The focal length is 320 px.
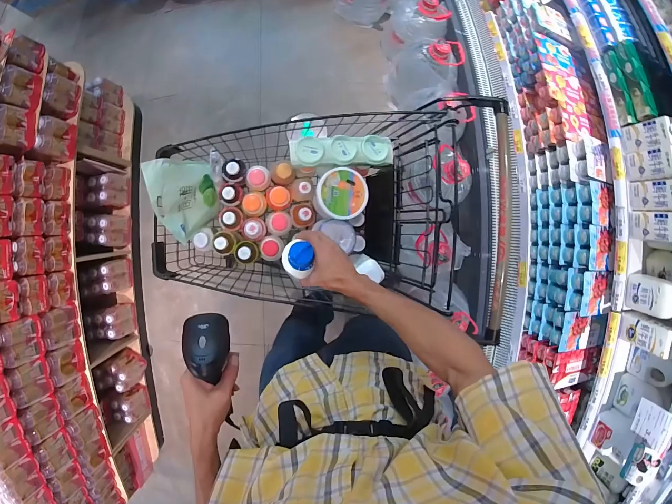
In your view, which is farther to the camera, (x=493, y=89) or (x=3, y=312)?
(x=493, y=89)

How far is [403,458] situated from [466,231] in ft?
3.442

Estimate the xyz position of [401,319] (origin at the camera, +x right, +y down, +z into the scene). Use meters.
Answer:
(0.097, 0.095, 0.457)

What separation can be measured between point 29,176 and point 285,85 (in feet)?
3.663

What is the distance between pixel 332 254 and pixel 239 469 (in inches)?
14.85

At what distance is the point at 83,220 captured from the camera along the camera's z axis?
101.1cm

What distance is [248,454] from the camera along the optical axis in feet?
1.139

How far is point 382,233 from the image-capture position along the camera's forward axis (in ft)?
2.579

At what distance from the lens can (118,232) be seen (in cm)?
111.8

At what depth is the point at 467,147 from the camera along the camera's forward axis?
1.132 metres

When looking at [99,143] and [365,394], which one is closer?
[365,394]

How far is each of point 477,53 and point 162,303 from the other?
175.8 cm

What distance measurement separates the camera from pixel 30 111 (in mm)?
549

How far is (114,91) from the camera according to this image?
104.7cm

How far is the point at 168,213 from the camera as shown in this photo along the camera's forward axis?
670 mm

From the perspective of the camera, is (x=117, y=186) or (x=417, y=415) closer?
(x=417, y=415)

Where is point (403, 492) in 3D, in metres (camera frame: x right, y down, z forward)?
(0.071, 0.211, 0.227)

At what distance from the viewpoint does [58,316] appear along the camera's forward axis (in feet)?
2.321

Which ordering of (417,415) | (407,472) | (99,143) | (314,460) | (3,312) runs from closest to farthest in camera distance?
(407,472) < (314,460) < (417,415) < (3,312) < (99,143)

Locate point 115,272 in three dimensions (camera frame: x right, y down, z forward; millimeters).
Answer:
(-871, 71, 1072)

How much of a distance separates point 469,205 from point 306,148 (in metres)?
0.750

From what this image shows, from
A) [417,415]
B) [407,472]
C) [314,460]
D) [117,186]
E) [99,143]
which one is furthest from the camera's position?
[117,186]

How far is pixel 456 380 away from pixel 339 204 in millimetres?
468
